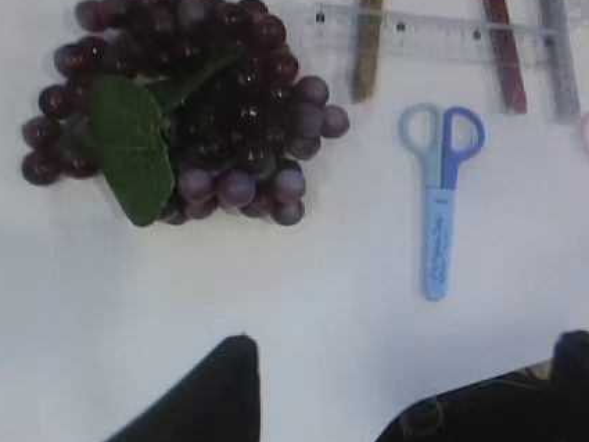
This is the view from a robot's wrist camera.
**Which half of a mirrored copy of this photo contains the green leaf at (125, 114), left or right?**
right

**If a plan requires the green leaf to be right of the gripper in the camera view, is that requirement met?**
no

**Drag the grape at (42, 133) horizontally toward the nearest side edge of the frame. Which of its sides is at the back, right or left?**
right

